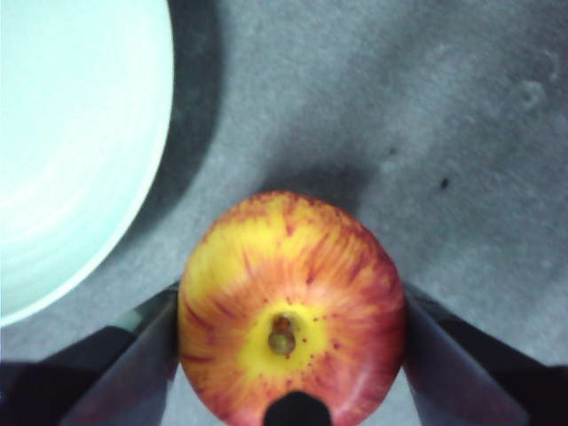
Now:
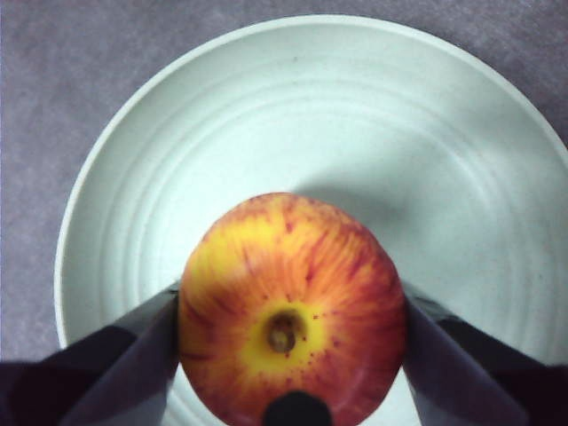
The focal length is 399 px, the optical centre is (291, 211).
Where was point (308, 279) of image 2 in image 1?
moved
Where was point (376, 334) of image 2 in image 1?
moved
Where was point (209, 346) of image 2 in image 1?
moved
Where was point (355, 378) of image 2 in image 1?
moved
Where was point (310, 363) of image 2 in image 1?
moved
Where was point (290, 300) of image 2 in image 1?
moved
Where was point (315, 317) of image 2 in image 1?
moved
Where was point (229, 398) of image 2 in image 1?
moved
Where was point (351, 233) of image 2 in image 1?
moved
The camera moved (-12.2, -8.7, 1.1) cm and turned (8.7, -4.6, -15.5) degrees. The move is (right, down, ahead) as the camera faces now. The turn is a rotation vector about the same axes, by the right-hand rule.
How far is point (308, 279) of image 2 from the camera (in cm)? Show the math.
Match in image 1: it moved, so can't triangulate
Depth by eye ~ 9.7 cm
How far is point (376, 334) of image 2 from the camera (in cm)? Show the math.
Match in image 1: it moved, so can't triangulate
Depth by eye ~ 10.0 cm
